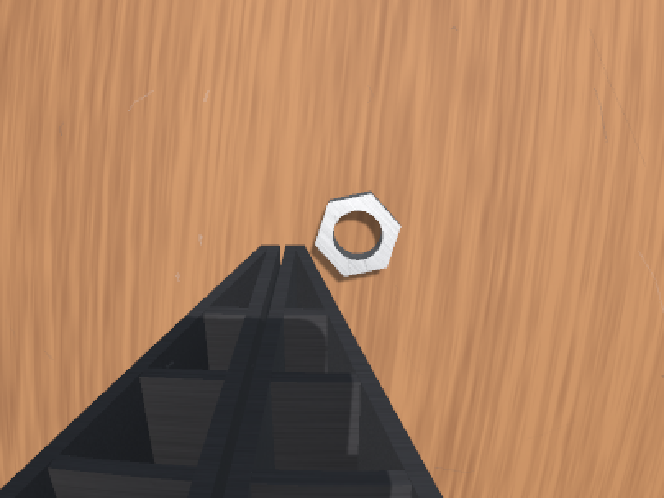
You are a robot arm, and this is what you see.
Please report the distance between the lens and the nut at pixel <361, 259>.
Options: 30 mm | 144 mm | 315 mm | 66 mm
144 mm

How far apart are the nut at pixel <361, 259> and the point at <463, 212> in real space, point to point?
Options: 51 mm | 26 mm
26 mm

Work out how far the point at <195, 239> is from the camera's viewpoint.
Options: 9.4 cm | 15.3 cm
15.3 cm

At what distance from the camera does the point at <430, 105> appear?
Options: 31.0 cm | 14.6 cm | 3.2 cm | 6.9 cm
14.6 cm

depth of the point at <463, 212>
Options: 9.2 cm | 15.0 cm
15.0 cm

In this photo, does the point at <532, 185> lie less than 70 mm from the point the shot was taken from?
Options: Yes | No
No

